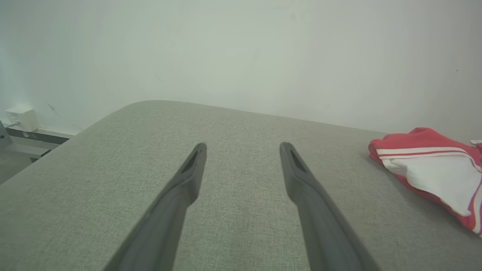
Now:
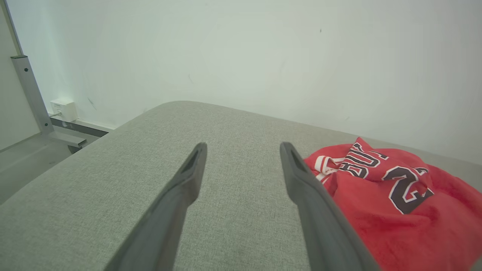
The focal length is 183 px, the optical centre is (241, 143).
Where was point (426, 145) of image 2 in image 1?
[403, 129]
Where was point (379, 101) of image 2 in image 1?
[356, 88]
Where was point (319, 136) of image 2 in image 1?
[297, 129]
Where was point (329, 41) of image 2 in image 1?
[302, 29]
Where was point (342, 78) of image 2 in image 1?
[318, 67]
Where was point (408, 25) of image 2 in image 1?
[380, 9]
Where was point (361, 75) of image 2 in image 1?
[337, 62]
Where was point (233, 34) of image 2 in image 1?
[201, 25]
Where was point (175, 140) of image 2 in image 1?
[137, 147]
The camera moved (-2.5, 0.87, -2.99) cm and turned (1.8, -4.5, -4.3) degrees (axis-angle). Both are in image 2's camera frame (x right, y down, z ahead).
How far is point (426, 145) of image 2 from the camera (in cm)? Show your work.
Same point in image 1: (403, 129)
Lens distortion: too large to triangulate
Depth by eye ≈ 64.1 cm
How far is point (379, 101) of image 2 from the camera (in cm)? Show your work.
Same point in image 1: (356, 88)
Lens distortion: small
With the camera's turn undone = (356, 88) rotated by (-1.8, 4.5, 4.3) degrees = (380, 101)
Disparity in x = 380 - 379 = 1 px, too small to triangulate
Depth by eye ≈ 60.2 cm
